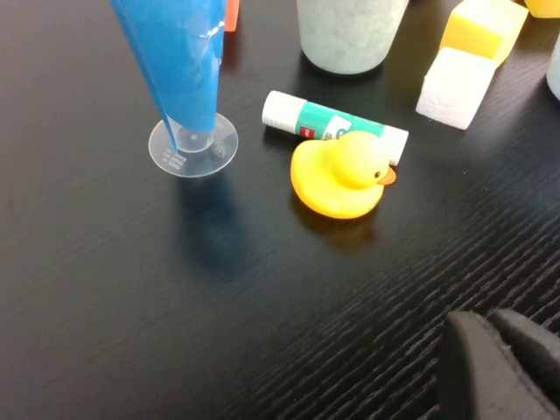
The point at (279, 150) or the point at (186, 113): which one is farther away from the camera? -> the point at (279, 150)
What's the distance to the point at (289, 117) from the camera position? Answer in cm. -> about 30.6 centimetres
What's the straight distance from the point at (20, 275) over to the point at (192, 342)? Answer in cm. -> about 9.4 centimetres
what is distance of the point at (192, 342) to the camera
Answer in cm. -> about 24.3 centimetres
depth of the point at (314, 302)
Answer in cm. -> about 25.6 centimetres
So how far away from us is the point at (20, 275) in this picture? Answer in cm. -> about 26.2 centimetres
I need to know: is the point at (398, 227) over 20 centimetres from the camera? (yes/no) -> yes
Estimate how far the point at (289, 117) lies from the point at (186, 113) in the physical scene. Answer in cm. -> about 6.4 centimetres
